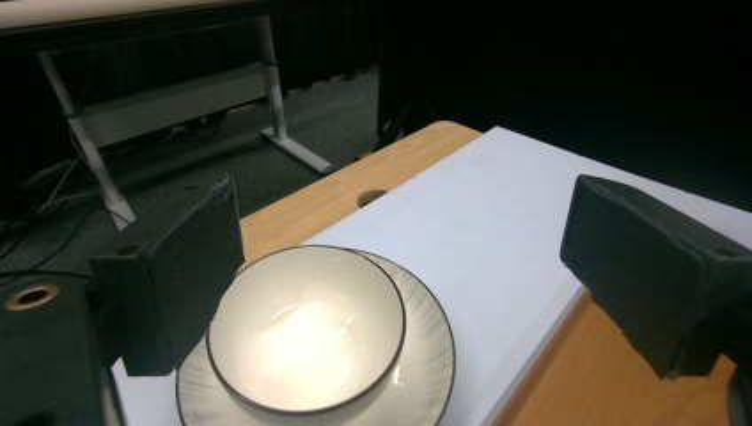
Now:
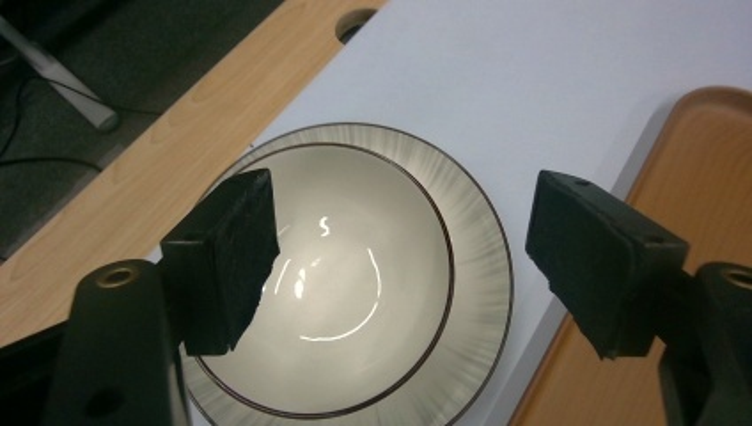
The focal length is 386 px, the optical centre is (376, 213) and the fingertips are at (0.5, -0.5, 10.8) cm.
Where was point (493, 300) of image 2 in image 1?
[438, 388]
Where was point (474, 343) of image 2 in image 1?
[419, 421]
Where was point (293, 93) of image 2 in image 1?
[317, 232]
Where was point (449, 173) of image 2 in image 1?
[420, 293]
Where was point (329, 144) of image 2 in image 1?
[335, 245]
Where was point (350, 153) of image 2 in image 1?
[348, 253]
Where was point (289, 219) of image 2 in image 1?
[296, 300]
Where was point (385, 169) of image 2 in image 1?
[369, 268]
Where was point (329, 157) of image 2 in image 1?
[333, 253]
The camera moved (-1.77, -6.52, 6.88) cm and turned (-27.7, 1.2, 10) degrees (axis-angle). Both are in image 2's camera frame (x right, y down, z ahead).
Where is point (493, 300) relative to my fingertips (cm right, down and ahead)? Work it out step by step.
Match in image 1: (438, 388)
Lens distortion: small
Corrected for the turn = (438, 388) rotated by (27.7, -1.2, -10) degrees = (436, 180)
Shift in y = 180 − 300 = -120 px
Pixels from centre = 180 − 213 = -33 px
Depth = (focal length × move down − pixels from centre × move ahead) ÷ shift = (386 × (-6.52) − (-33) × 6.88) ÷ (-120) = (-2516.72 − (-227.04)) ÷ (-120) = -2289.68 ÷ (-120) = 19.1 cm
Right of the camera = (x − centre x) × depth ÷ focal length = (493 − 376) × 19.1 ÷ 386 = 5.8 cm
Down from the camera = (y − centre y) × depth ÷ focal length = (300 − 213) × 19.1 ÷ 386 = 4.3 cm
From the fingertips = (right, down, depth) − fingertips = (5.8, 4.3, 19.1) − (0.5, -0.5, 10.8) = (5.3, 4.8, 8.3) cm
Between the fingers? no
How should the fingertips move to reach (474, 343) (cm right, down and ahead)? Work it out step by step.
Match in image 1: (419, 421)
Lens distortion: small
Corrected for the turn = (419, 421) rotated by (27.7, -1.2, -10) degrees = (422, 209)
Shift in y = 209 − 343 = -134 px
Pixels from centre = 209 − 213 = -4 px
Depth = (focal length × move down − pixels from centre × move ahead) ÷ shift = (386 × (-6.52) − (-4) × 6.88) ÷ (-134) = (-2516.72 − (-27.52)) ÷ (-134) = -2489.2 ÷ (-134) = 18.6 cm
Right of the camera = (x − centre x) × depth ÷ focal length = (474 − 376) × 18.6 ÷ 386 = 4.7 cm
Down from the camera = (y − centre y) × depth ÷ focal length = (343 − 213) × 18.6 ÷ 386 = 6.3 cm
From the fingertips = (right, down, depth) − fingertips = (4.7, 6.3, 18.6) − (0.5, -0.5, 10.8) = (4.2, 6.8, 7.8) cm
Between the fingers? no
